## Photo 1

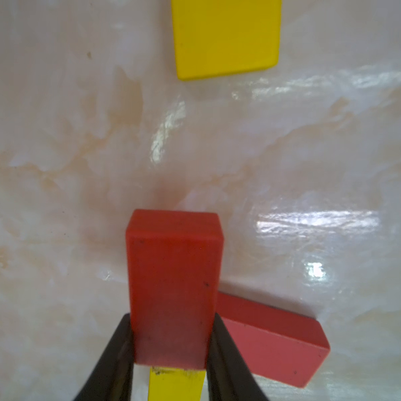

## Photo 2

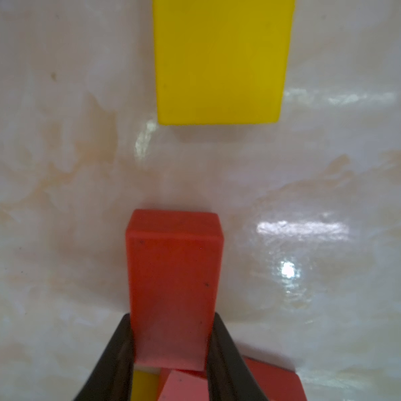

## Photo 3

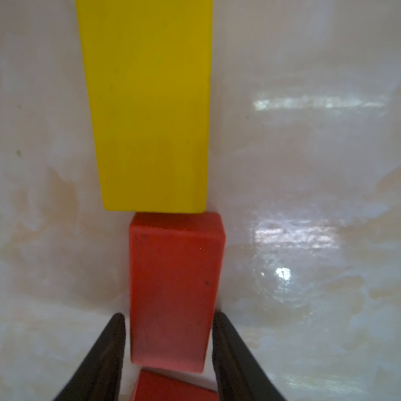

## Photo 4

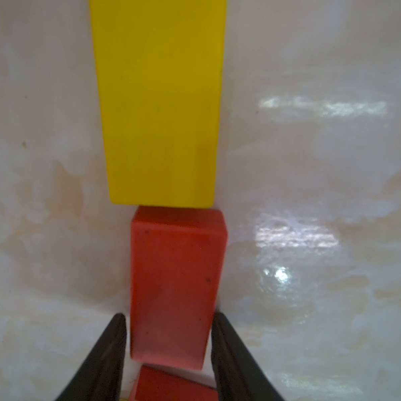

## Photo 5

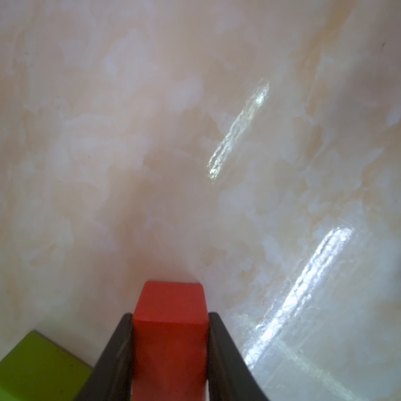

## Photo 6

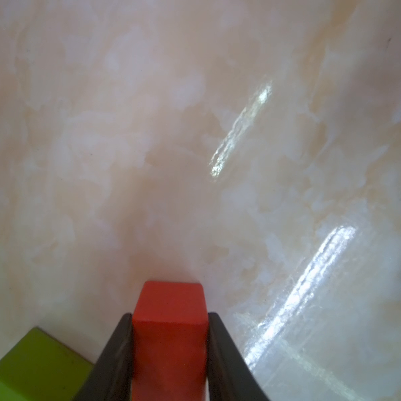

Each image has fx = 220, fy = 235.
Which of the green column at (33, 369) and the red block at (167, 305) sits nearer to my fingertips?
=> red block
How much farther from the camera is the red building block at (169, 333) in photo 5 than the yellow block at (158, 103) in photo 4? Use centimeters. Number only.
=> 2.7
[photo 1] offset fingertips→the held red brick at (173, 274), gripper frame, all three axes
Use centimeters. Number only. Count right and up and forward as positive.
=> 0.1, 3.5, -0.9
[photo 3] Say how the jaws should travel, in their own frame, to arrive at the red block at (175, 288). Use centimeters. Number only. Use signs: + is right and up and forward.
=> 0.1, 2.6, -0.6
